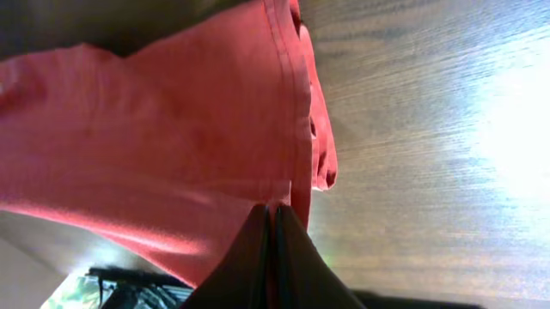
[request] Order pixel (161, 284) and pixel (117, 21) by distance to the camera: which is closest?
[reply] pixel (117, 21)
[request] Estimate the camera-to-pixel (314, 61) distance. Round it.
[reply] 19 centimetres
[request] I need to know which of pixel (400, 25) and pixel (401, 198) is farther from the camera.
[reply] pixel (401, 198)
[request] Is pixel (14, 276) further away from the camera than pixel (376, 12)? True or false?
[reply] true
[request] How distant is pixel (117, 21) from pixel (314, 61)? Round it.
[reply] 16 centimetres
